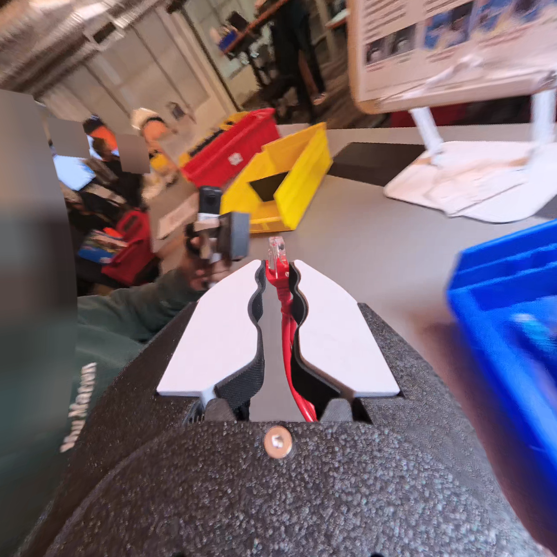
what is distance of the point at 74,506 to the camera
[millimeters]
44 millimeters
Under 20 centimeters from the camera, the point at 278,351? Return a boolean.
False
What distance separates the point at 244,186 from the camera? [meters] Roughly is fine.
0.67 meters
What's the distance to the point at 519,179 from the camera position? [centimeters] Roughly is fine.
34 centimeters
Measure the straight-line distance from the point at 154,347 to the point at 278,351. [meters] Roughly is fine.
0.31 meters
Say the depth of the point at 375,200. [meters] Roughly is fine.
0.47 meters
